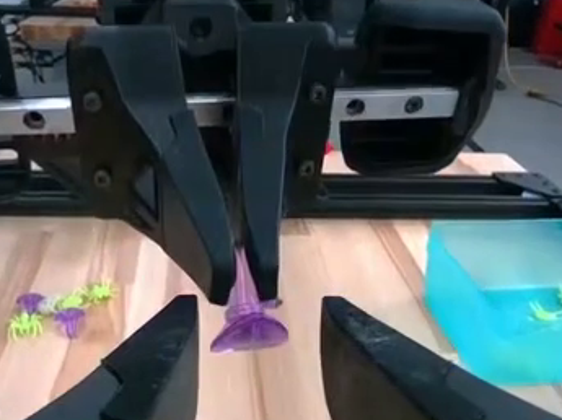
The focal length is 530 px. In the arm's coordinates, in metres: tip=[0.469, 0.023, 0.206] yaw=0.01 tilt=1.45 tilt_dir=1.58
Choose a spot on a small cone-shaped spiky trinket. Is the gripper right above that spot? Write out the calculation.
Small cone-shaped spiky trinket: pixel (248, 326)
Going straight down, the gripper lands at: (272, 325)
Offset right in the picture: about -0.005 m
Offset up in the picture: about -0.006 m
Picture right, in the arm's axes = (cos(yaw), sin(yaw)) = (cos(0.01), sin(0.01)) = (1.000, 0.010)
Picture up, in the arm's axes = (-sin(yaw), cos(yaw)) = (-0.010, 1.000)
Move = offset right * picture right + offset up * picture up = -0.005 * (1.000, 0.010) + (-0.006) * (-0.010, 1.000) = (-0.005, -0.006) m
Goal = tip + move = (0.469, 0.023) + (-0.005, -0.006) = (0.464, 0.017) m
Distance to move = sqrt((-0.005)^2 + (-0.006)^2) = 0.008 m
Lined up (within 0.02 m)? 0.008 < 0.02, so yes
